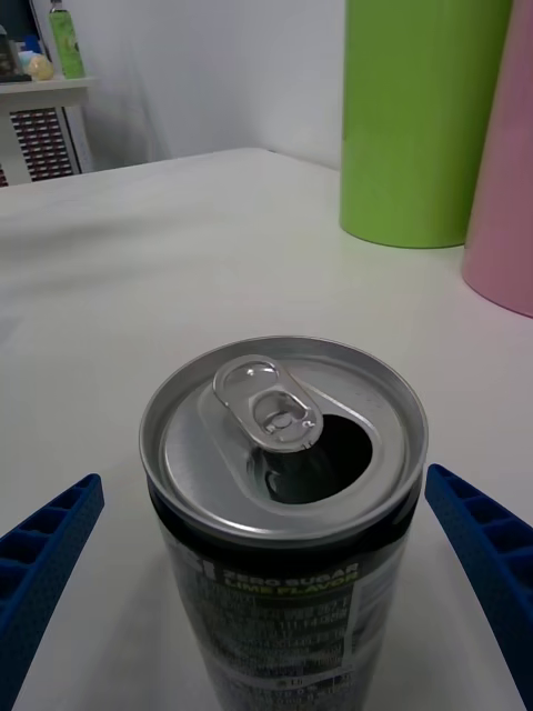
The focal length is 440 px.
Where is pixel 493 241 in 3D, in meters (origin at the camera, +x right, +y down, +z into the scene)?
(0.162, -0.082, 0.304)

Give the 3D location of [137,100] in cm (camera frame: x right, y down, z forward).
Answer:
(-38.7, -80.3, 134.2)

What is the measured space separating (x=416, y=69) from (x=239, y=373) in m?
0.344

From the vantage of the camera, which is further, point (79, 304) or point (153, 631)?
point (79, 304)

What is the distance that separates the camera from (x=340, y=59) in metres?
0.582

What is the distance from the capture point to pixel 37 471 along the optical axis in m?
0.208

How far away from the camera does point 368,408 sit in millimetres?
85

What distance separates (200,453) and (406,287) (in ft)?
0.995

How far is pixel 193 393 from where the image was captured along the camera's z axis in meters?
0.091

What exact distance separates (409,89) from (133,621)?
387 mm

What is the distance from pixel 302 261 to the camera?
394mm

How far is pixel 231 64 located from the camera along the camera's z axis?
81.8cm

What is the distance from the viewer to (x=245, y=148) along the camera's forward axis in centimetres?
87.9

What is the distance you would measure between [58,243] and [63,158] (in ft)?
6.077

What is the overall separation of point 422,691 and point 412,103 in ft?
1.223

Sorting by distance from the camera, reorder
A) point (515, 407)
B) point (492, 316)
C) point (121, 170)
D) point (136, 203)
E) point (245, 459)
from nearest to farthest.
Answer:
point (245, 459) < point (515, 407) < point (492, 316) < point (136, 203) < point (121, 170)

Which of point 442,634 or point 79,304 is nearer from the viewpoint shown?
point 442,634

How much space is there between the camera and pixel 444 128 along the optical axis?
1.119 ft

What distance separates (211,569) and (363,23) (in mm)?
409

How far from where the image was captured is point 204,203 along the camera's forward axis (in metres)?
0.561

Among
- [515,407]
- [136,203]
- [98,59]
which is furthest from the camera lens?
[98,59]

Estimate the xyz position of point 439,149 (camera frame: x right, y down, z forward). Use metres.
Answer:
(0.144, -0.170, 0.351)

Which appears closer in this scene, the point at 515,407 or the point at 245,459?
the point at 245,459
